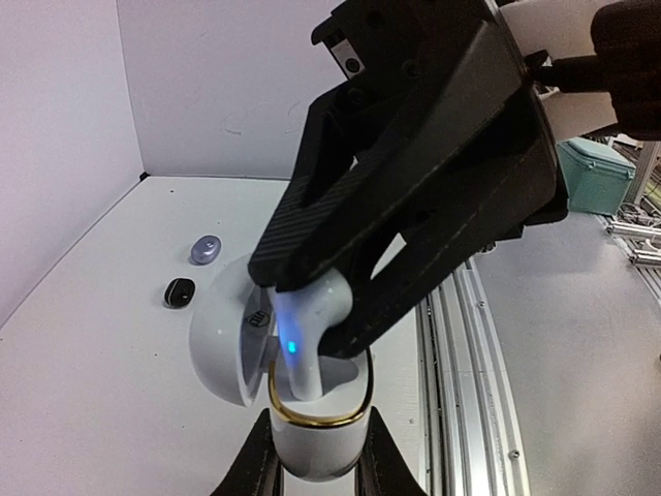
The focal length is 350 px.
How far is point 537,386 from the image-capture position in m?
0.38

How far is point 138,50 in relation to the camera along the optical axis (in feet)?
2.40

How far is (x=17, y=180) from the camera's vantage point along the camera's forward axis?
48.9cm

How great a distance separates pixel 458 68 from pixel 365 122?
40 mm

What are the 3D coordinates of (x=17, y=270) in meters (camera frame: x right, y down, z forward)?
(-0.595, 0.055, 0.506)

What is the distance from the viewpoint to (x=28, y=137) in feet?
1.64

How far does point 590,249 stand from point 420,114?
0.80 meters

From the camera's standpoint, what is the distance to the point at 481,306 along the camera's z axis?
1.647 feet

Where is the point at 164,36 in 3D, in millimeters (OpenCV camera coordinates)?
(-390, -511, 712)

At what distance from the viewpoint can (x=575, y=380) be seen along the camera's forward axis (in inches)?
14.83

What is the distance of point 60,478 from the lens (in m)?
0.27

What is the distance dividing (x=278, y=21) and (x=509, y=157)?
0.79m

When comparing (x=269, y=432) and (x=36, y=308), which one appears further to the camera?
(x=36, y=308)

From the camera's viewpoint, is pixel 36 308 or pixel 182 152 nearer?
pixel 36 308

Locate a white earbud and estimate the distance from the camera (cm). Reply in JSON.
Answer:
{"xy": [302, 336], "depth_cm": 5.9}

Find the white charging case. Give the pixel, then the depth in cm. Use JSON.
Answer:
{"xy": [314, 444], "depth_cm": 6.0}

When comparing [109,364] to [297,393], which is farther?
[109,364]

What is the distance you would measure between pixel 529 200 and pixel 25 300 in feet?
2.52

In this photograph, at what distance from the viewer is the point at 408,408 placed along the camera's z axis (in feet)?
1.25
